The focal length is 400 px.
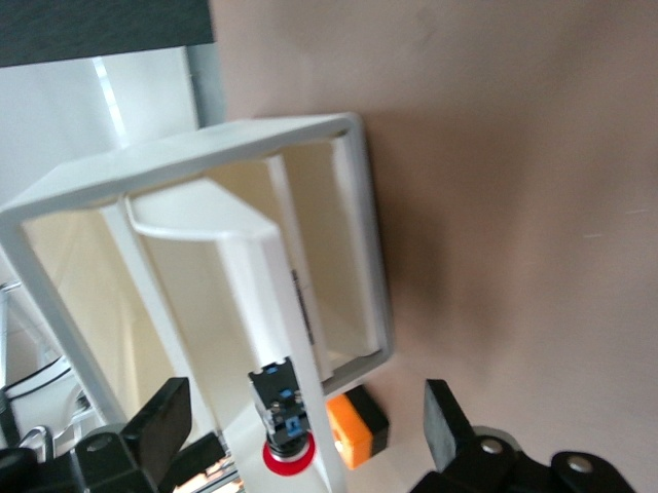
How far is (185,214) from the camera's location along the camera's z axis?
0.843 ft

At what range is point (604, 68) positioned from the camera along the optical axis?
0.18 m

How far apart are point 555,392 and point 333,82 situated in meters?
0.33

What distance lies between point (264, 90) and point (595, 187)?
0.47 meters

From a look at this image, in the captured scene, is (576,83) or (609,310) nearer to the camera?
(576,83)

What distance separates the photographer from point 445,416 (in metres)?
0.12

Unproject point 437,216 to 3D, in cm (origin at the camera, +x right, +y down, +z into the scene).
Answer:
(8.6, -2.8, 32.4)

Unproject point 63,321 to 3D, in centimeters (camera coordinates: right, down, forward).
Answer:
(-20.6, 5.4, 30.2)

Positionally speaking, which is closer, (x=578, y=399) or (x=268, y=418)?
(x=578, y=399)

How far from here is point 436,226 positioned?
1.078ft

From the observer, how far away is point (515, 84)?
0.23 m

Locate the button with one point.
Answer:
(280, 410)

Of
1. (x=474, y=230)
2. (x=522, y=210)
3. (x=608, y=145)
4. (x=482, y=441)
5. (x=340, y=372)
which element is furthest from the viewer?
(x=340, y=372)

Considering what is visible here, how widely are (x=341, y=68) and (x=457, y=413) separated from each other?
0.34m

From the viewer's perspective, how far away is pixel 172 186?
313 millimetres

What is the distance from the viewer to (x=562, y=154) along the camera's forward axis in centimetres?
21.5

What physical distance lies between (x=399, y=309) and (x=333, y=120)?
8.11 inches

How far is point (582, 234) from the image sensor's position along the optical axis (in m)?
0.22
